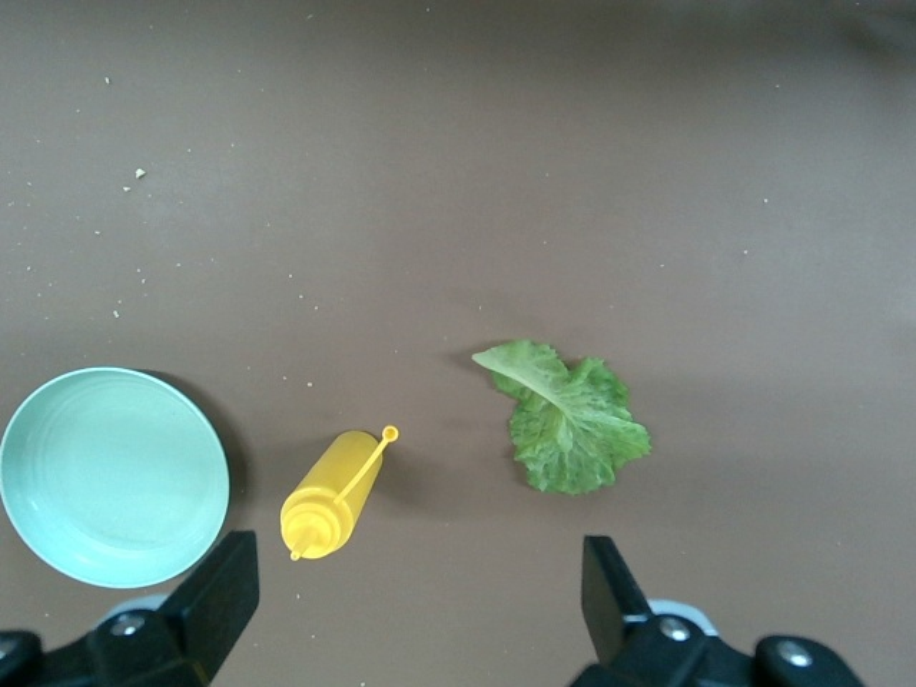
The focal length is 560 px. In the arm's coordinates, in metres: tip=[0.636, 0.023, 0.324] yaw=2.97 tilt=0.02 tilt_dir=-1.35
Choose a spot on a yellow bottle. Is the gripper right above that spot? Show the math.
Yellow bottle: pixel (319, 514)
Spot straight below the gripper: (449, 379)
Error right in the picture ≈ -0.079 m
Error up in the picture ≈ -0.061 m
Picture right, in the arm's axes = (cos(yaw), sin(yaw)) = (cos(2.97), sin(2.97)) = (-0.985, 0.171)
Picture up, in the arm's axes = (-sin(yaw), cos(yaw)) = (-0.171, -0.985)
Move = error right * picture right + error up * picture up = -0.079 * (-0.985, 0.171) + (-0.061) * (-0.171, -0.985) = (0.088, 0.047) m
Target = tip + move = (0.636, 0.023) + (0.088, 0.047) = (0.724, 0.070) m
Length of the move = sqrt(0.088^2 + 0.047^2) = 0.100 m
Lined up (within 0.02 m)? 0.100 >= 0.02, so no
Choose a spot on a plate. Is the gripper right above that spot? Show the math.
Plate: pixel (116, 473)
Spot straight below the gripper: (449, 379)
Error right in the picture ≈ -0.301 m
Error up in the picture ≈ -0.081 m
Picture right, in the arm's axes = (cos(yaw), sin(yaw)) = (cos(2.97), sin(2.97)) = (-0.985, 0.171)
Picture up, in the arm's axes = (-sin(yaw), cos(yaw)) = (-0.171, -0.985)
Move = error right * picture right + error up * picture up = -0.301 * (-0.985, 0.171) + (-0.081) * (-0.171, -0.985) = (0.310, 0.028) m
Target = tip + move = (0.636, 0.023) + (0.310, 0.028) = (0.946, 0.051) m
Length of the move = sqrt(0.310^2 + 0.028^2) = 0.311 m
Lined up (within 0.02 m)? 0.311 >= 0.02, so no
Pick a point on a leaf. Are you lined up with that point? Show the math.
Leaf: pixel (574, 432)
Spot straight below the gripper: (449, 379)
Error right in the picture ≈ 0.106 m
Error up in the picture ≈ -0.046 m
Picture right, in the arm's axes = (cos(yaw), sin(yaw)) = (cos(2.97), sin(2.97)) = (-0.985, 0.171)
Picture up, in the arm's axes = (-sin(yaw), cos(yaw)) = (-0.171, -0.985)
Move = error right * picture right + error up * picture up = 0.106 * (-0.985, 0.171) + (-0.046) * (-0.171, -0.985) = (-0.097, 0.063) m
Target = tip + move = (0.636, 0.023) + (-0.097, 0.063) = (0.539, 0.086) m
Length of the move = sqrt((-0.097)^2 + 0.063^2) = 0.116 m
Lined up (within 0.02 m)? 0.116 >= 0.02, so no
